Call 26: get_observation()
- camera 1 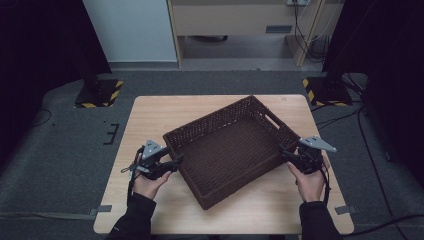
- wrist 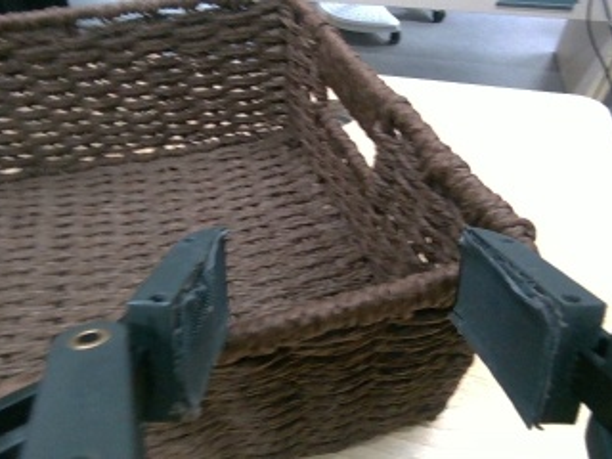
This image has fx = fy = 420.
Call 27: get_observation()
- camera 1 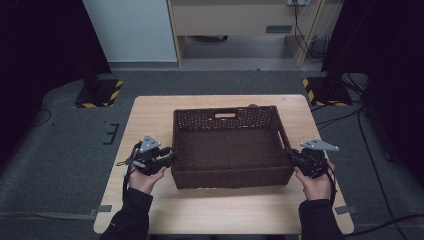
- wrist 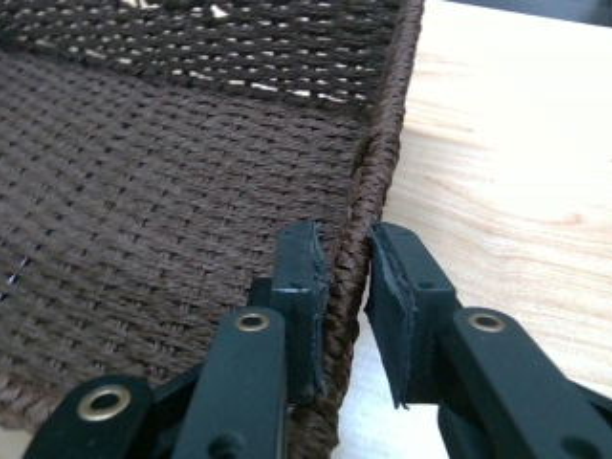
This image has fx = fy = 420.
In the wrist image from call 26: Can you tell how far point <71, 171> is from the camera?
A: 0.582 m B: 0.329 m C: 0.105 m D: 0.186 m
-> B
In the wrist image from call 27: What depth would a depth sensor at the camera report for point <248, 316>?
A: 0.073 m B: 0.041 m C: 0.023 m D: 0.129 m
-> A
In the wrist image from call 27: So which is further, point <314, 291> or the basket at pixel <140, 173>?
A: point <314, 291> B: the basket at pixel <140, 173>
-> B
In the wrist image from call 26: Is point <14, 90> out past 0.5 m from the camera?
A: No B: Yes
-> A
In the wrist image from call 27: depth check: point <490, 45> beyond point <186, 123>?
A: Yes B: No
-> A
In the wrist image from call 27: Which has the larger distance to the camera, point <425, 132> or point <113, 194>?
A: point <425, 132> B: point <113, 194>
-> A
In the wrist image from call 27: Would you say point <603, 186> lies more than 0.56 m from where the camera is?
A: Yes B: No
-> B
